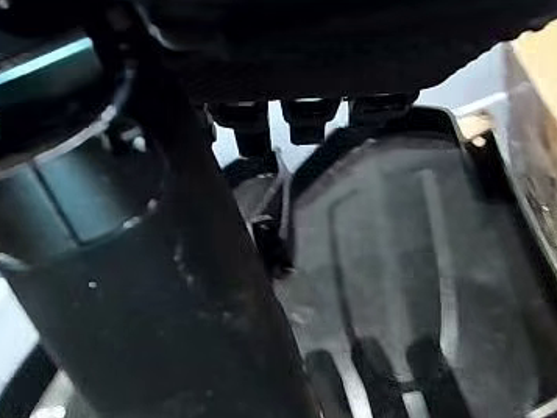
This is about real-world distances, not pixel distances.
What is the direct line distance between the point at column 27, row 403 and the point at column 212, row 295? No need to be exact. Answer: 0.26 meters
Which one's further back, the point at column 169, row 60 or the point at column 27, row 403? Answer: the point at column 27, row 403
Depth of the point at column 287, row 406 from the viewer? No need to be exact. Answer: 0.07 meters
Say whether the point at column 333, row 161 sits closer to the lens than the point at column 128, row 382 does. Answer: no
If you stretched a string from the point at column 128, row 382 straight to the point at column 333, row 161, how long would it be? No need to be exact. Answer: 0.29 meters
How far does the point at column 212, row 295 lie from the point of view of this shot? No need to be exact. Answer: 0.06 meters
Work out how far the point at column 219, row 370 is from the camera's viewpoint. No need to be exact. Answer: 0.06 meters
